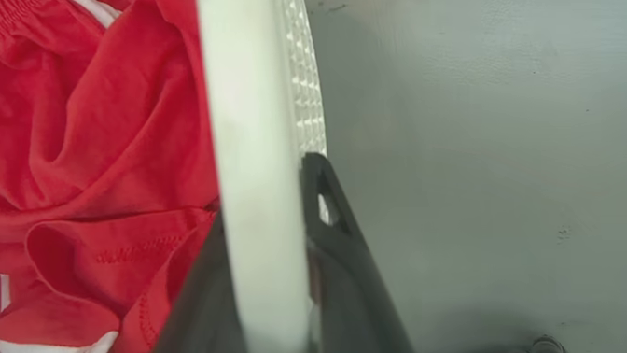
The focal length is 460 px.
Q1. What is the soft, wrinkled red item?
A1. It is a garment made of red fabric.

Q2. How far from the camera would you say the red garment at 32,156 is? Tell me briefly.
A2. Close to 6.6 in.

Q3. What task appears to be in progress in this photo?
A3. Probably handling laundry or its container.

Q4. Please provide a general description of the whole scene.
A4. A red garment with white trim lies on the left, beside the pale rim of a container-like object with a textured or perforated side. A plain grey surface fills the right of the view. The dark fingers of a gripper extend in from the bottom, on either side of the pale rim.

